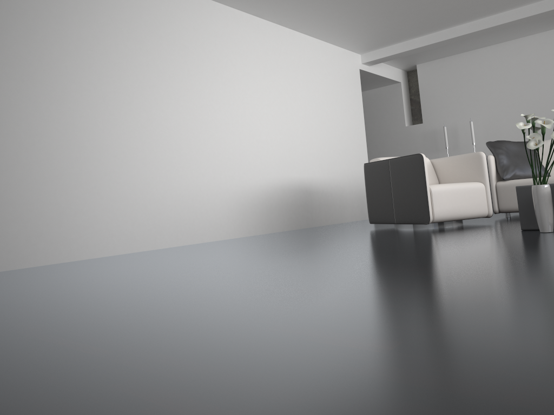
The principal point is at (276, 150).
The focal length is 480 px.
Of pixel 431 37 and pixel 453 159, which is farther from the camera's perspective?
pixel 431 37

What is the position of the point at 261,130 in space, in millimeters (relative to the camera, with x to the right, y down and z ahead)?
(-179, -224, 5355)

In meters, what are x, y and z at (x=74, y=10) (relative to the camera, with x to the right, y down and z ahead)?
(-1.63, -1.13, 3.84)

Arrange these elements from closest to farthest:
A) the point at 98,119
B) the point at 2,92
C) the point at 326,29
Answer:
1. the point at 2,92
2. the point at 98,119
3. the point at 326,29

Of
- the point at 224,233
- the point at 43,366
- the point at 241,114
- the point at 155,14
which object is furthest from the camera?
the point at 241,114

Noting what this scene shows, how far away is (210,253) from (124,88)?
5.52ft

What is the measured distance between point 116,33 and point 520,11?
4774 mm

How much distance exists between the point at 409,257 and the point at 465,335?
138 centimetres

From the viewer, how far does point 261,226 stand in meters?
5.15

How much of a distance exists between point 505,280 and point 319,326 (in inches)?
30.6

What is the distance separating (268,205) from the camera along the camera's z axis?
5280 millimetres

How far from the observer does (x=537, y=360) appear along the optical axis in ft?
2.79

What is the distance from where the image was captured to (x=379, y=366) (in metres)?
0.88

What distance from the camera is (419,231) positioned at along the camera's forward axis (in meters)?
4.03

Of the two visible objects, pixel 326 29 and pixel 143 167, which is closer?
pixel 143 167

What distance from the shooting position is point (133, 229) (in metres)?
3.98

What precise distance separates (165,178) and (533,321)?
3570 mm

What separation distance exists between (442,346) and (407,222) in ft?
11.2

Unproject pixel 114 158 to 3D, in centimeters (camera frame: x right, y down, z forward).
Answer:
(-134, 6, 393)

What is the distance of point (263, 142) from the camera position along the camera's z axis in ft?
17.6

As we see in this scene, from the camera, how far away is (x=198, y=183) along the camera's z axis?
15.0 ft

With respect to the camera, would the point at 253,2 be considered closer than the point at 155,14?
No

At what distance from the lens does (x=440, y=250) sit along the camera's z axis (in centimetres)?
255
